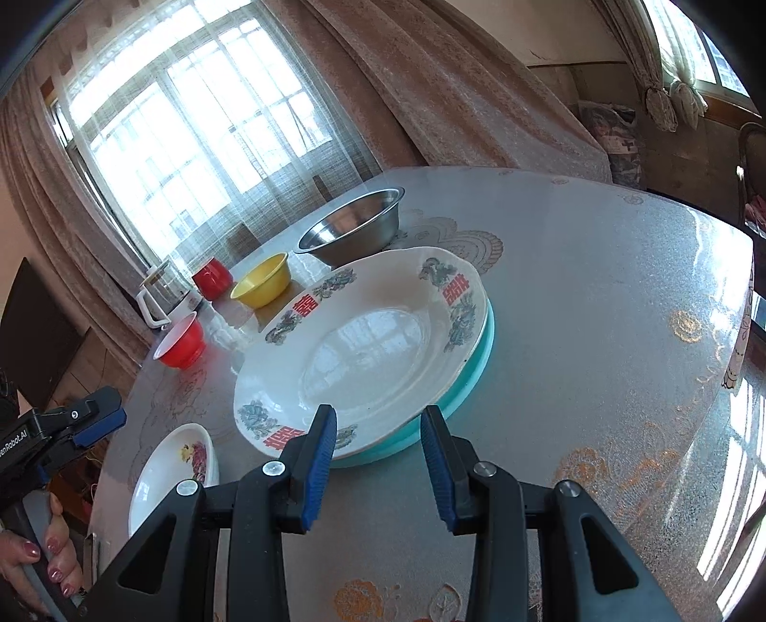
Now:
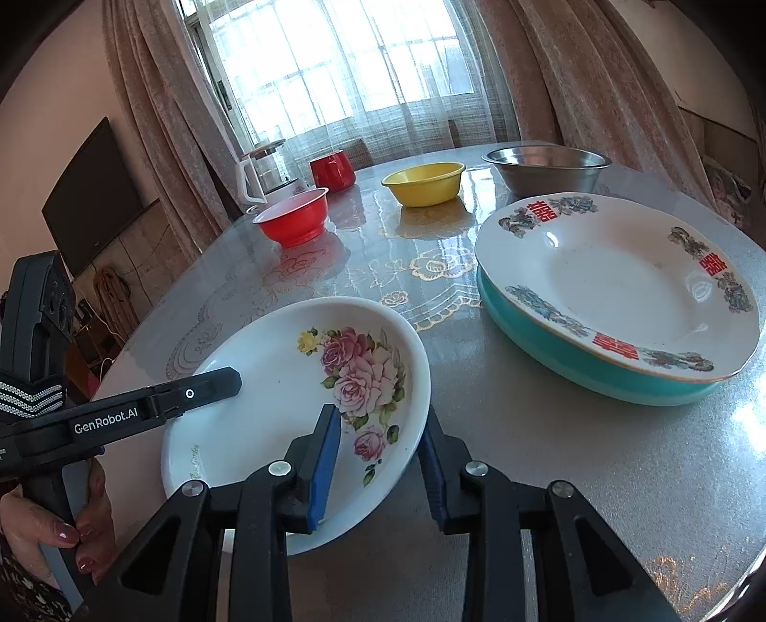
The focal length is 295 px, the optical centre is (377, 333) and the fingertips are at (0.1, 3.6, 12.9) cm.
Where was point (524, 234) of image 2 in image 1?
[284, 339]
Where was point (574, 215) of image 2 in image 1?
[333, 294]
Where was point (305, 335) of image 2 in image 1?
[183, 450]
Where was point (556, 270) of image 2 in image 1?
[311, 361]
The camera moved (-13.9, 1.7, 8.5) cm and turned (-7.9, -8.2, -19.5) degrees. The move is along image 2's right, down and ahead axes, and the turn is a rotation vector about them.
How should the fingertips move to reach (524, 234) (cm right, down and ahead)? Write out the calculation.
In image 1: (284, 339)
Lens distortion: too large to triangulate
Depth ≈ 17.7 cm
Right of the camera ≈ 10.2 cm
Down from the camera ≈ -6.9 cm
From the fingertips = (right, down, depth) − fingertips = (10.2, -6.9, 17.7) − (0.1, 3.6, 12.9) = (10.1, -10.5, 4.8) cm
Is that point where the fingertips would close? no
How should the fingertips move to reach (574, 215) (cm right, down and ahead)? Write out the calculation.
In image 1: (333, 294)
Lens distortion: too large to triangulate
Depth ≈ 18.2 cm
Right of the camera ≈ 15.8 cm
Down from the camera ≈ -9.5 cm
From the fingertips = (right, down, depth) − fingertips = (15.8, -9.5, 18.2) − (0.1, 3.6, 12.9) = (15.7, -13.1, 5.3) cm
Is that point where the fingertips would close? no
